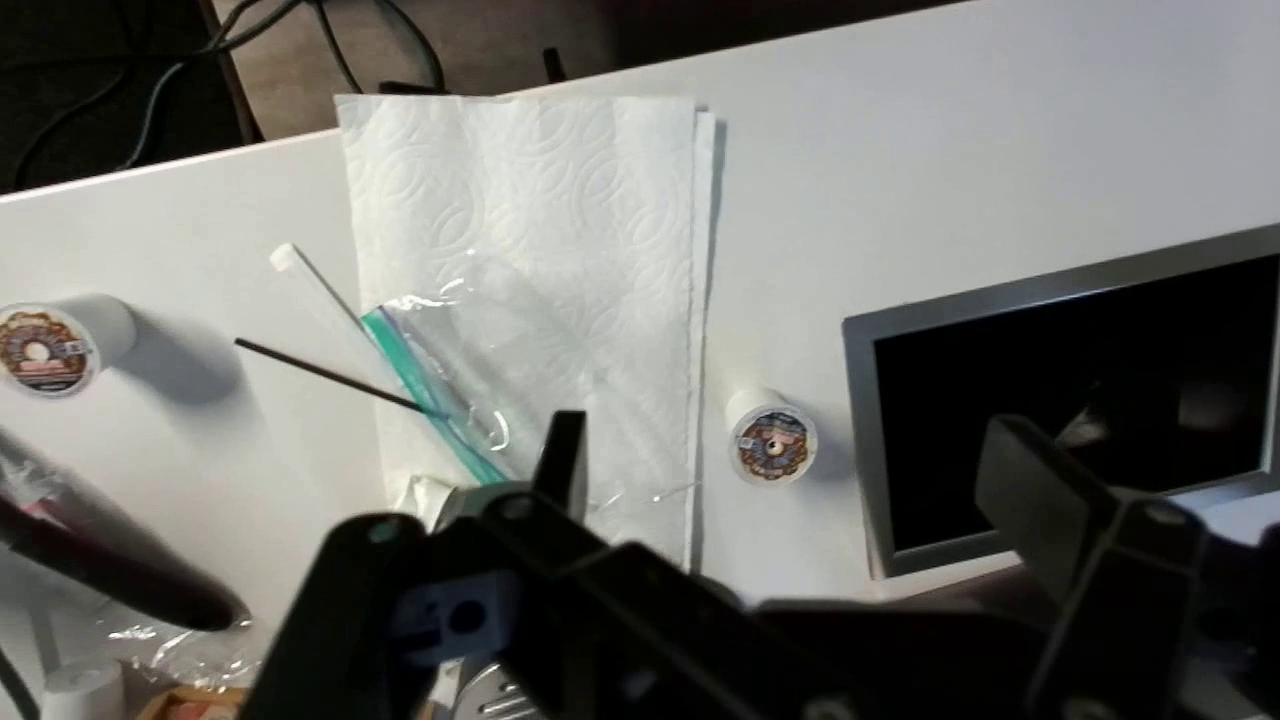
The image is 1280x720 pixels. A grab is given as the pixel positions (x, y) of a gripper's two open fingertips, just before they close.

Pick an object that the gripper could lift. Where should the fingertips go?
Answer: [[706, 453], [812, 394]]

